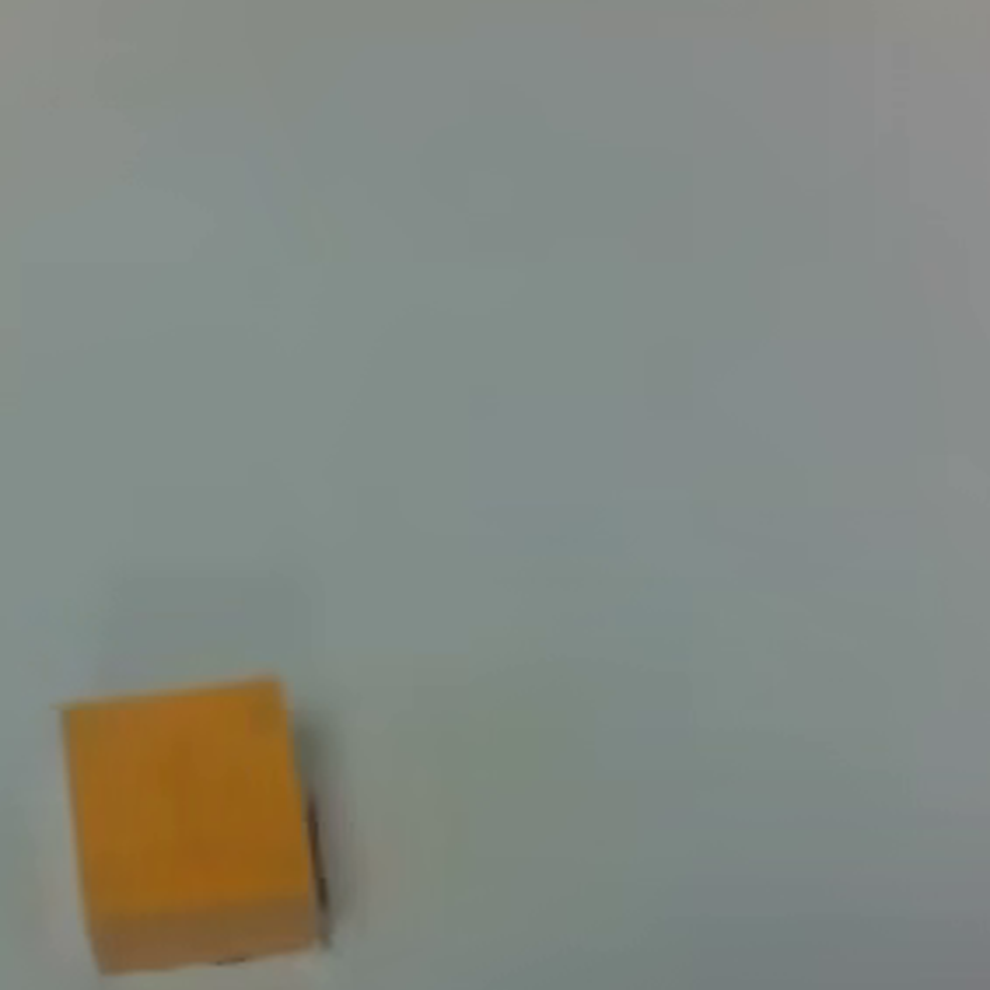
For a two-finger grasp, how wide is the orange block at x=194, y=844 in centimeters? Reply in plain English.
3.9 cm or so.
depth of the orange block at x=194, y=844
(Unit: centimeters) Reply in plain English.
About 36.1 cm.
